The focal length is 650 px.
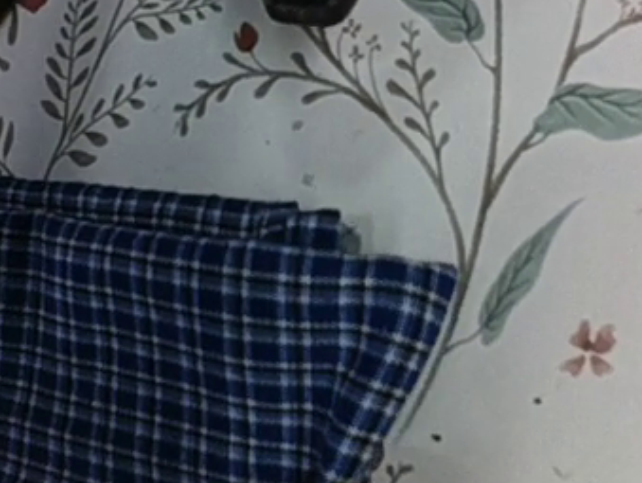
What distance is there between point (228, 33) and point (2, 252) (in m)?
0.065

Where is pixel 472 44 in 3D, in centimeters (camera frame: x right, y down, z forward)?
(3.1, -3.9, 12.4)

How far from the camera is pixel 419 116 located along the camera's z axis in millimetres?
123

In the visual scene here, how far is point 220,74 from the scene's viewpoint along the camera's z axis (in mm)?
131

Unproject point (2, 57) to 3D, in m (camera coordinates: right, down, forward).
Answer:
(-0.079, -0.044, 0.141)

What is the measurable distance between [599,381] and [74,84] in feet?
0.416

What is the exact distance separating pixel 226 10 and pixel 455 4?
4.9 centimetres

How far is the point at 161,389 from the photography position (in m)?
0.108

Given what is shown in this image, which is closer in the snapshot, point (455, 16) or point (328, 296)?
point (328, 296)

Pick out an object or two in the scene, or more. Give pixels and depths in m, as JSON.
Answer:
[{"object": "blue check shirt", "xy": [8, 402], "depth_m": 0.113}]

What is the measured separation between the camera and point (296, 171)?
0.126 metres

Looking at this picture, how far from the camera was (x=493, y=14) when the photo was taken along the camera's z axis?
124mm

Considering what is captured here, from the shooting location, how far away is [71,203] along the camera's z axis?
123 millimetres

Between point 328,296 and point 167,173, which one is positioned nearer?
point 328,296

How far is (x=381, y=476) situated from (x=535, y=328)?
0.130 ft

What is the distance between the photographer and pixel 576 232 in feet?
0.380

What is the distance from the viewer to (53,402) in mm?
112
